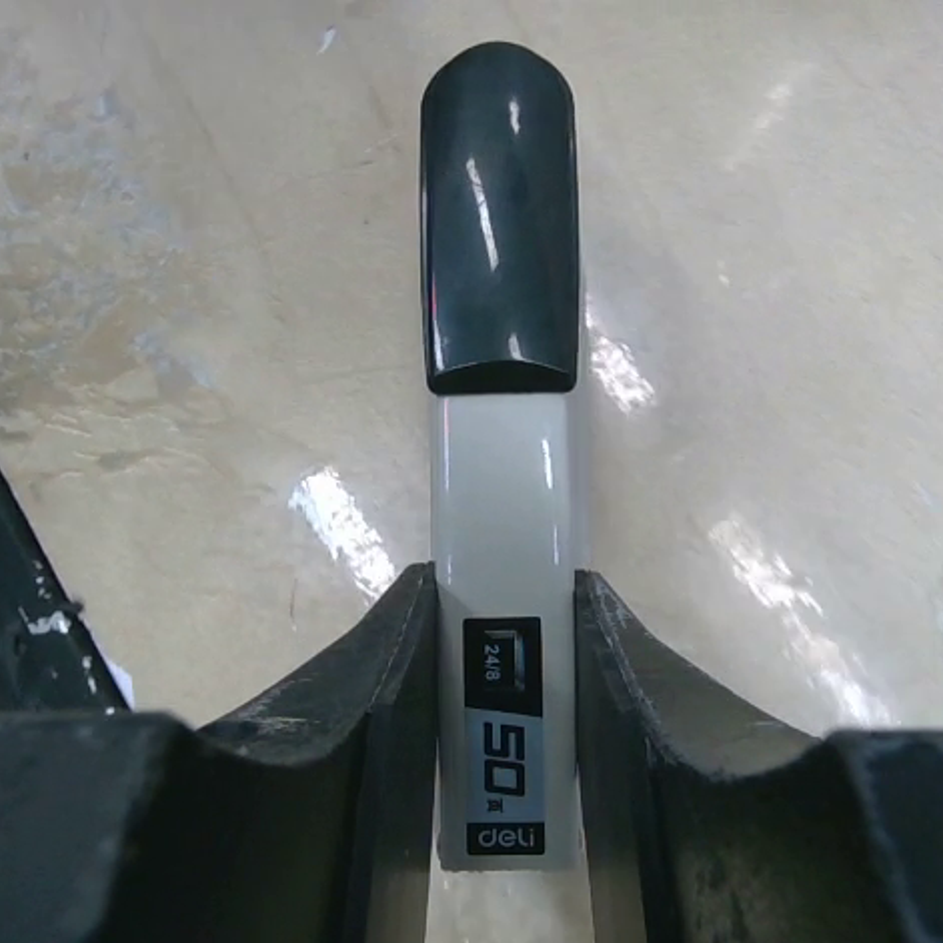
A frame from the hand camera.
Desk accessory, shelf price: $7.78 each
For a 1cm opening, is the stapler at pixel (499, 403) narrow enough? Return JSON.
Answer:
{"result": false}
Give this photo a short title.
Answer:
Gripper holding a deli stapler
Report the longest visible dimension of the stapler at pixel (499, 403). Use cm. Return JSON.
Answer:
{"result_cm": 13.6}
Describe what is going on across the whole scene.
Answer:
A two-fingered dark gripper has a pale grey stapler with a dark top cap between its jaws. Below is a shiny, scuffed beige surface with bright light reflections. Part of a dark, chipped object shows at the left edge.
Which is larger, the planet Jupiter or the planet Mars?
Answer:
Jupiter
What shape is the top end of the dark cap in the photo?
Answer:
Rounded
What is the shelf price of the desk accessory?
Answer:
$7.78
